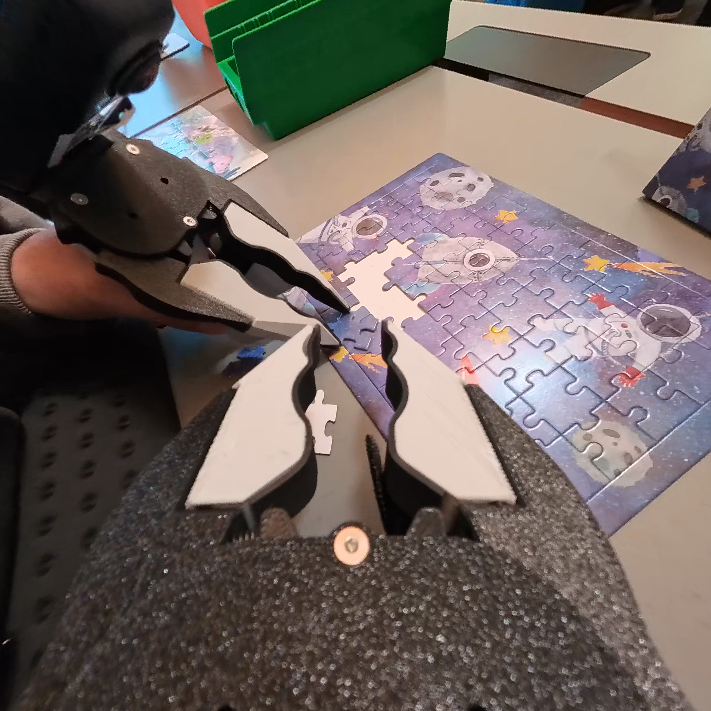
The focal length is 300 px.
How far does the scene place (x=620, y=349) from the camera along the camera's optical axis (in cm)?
17.3

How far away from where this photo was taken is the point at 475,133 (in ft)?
1.022

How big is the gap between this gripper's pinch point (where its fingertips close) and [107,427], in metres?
0.186

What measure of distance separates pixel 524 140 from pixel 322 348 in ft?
0.929

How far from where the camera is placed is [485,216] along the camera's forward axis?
24.9 centimetres

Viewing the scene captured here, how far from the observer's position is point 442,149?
1.018ft

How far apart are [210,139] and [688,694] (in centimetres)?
66.5

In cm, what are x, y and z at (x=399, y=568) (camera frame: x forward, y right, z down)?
(4.9, 0.7, 3.5)

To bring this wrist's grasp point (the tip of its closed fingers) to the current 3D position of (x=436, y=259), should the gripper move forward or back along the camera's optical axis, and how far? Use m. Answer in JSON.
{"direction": "forward", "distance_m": 0.086}

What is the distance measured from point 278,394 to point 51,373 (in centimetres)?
25.7

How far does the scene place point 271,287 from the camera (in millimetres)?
219

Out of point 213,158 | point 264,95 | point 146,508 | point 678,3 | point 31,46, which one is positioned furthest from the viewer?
point 678,3

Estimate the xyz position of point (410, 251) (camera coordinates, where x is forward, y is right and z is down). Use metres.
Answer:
(0.250, 0.046, -0.087)

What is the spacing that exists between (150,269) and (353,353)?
0.413ft

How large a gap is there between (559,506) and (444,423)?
0.097 feet

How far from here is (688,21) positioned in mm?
1519

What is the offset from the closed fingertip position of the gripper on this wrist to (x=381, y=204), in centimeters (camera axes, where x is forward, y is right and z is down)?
(13.5, 2.6, -13.0)

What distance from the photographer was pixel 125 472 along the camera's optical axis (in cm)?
18.3

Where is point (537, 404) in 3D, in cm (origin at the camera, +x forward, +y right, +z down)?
(16.8, 10.3, 2.7)

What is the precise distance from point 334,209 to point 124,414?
25.2 cm

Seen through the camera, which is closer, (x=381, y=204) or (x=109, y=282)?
(x=109, y=282)

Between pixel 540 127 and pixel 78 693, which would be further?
pixel 540 127

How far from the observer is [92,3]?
0.255 ft

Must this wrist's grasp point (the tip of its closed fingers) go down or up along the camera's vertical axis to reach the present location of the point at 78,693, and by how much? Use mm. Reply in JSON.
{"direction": "down", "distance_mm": 58}

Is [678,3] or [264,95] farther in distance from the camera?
[678,3]

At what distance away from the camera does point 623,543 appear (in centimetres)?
13.2

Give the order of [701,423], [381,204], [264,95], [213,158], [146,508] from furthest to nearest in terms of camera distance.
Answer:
[213,158] > [264,95] > [381,204] > [701,423] > [146,508]
